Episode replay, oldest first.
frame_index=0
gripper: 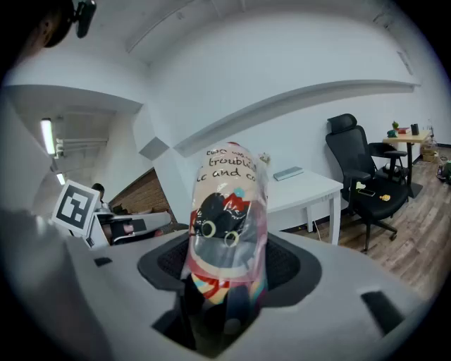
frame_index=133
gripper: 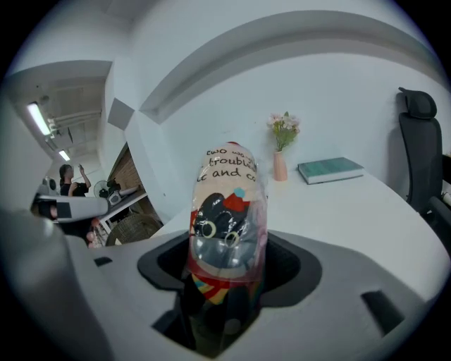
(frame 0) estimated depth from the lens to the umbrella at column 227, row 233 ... 3 inches
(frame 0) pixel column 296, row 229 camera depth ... 42 inches
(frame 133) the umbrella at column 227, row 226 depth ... 3 inches
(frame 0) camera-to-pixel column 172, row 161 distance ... 46 inches
